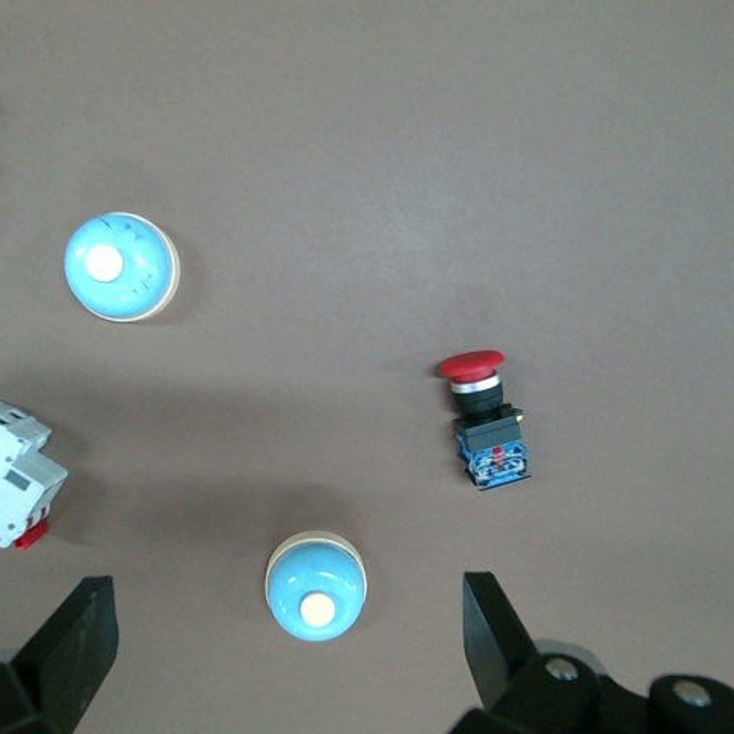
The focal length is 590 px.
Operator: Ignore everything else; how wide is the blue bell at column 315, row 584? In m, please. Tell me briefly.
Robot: It measures about 0.061 meters.
